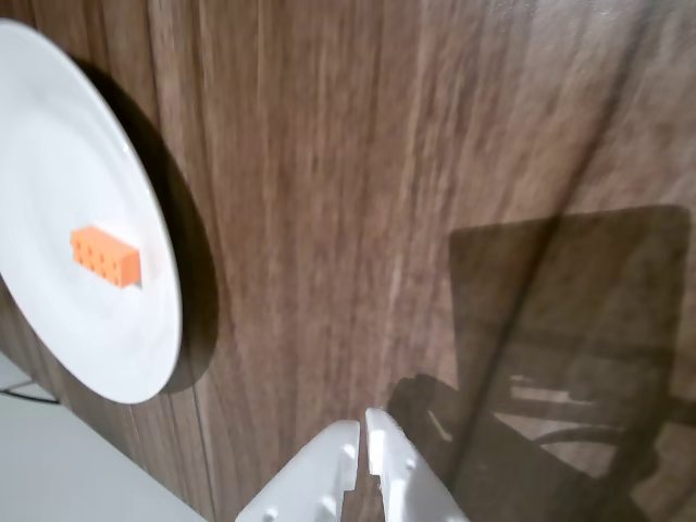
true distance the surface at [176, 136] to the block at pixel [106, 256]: 6.7 centimetres
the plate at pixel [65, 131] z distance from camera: 18.7 centimetres
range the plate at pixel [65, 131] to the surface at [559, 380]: 23.1 centimetres
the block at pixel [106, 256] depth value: 17.8 centimetres
